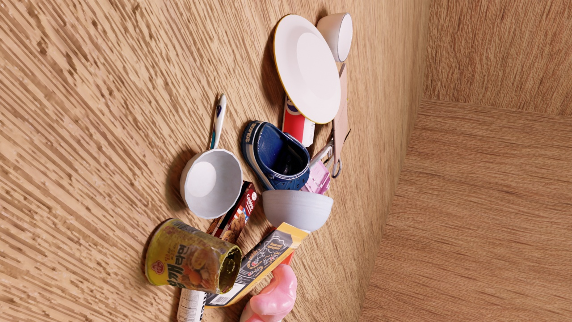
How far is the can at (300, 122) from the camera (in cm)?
88.5
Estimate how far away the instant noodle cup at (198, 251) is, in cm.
58.2
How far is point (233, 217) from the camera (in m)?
0.719
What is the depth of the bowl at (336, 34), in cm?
99.1
